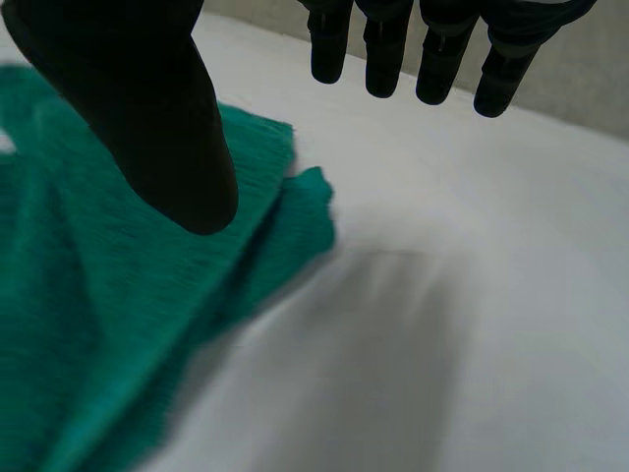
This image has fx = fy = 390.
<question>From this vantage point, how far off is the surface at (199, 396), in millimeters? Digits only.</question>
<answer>171</answer>
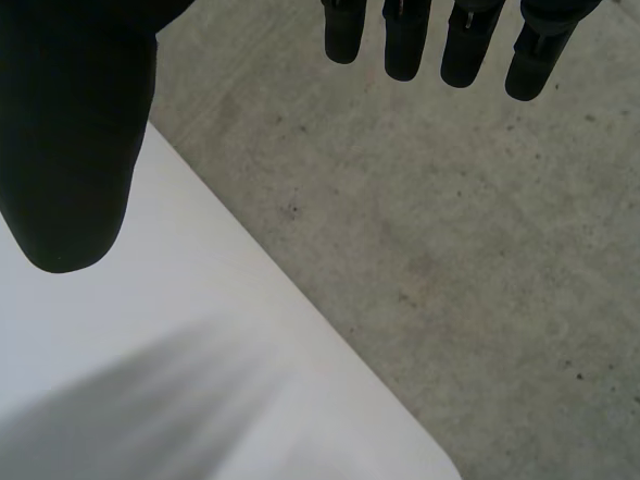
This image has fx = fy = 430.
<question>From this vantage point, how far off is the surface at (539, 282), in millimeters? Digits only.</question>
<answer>568</answer>
